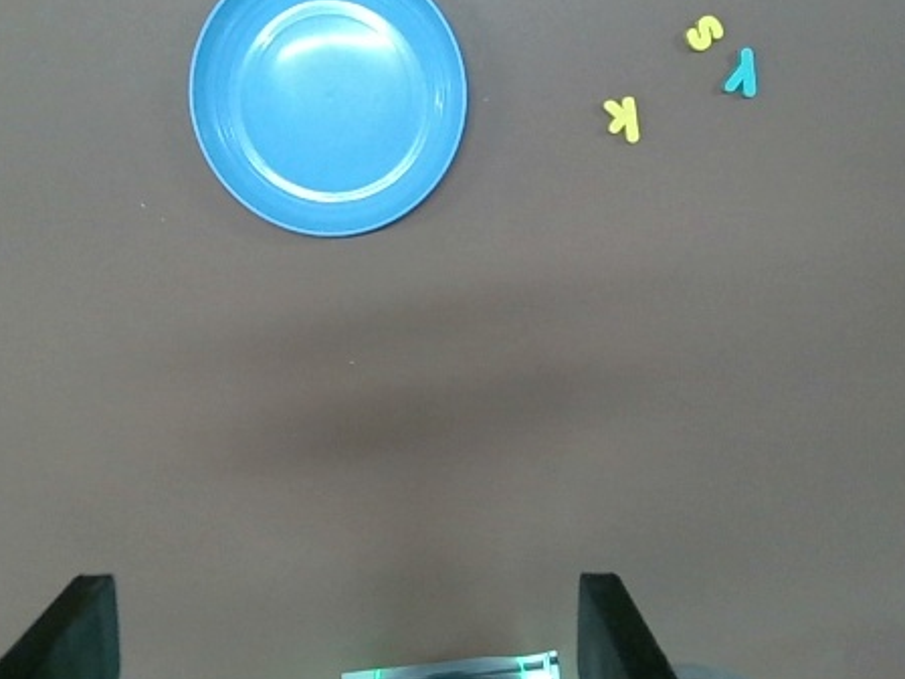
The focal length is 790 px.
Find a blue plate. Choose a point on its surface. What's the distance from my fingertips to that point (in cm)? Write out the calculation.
Where the fingertips would meet: at (351, 591), depth ≈ 16.4 cm
Blue plate: at (328, 69), depth ≈ 56.6 cm
Forward = object depth - fingertip depth = 56.6 - 16.4 = 40.2 cm
Right of the fingertips ≈ -4.2 cm
Down from the fingertips ≈ -22.6 cm
Distance = √(forward² + right² + down²) = √(40.2² + (-4.2)² + (-22.6)²) = 46.3 cm
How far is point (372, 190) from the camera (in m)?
0.584
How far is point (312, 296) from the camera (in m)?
0.612
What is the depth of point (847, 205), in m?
0.591
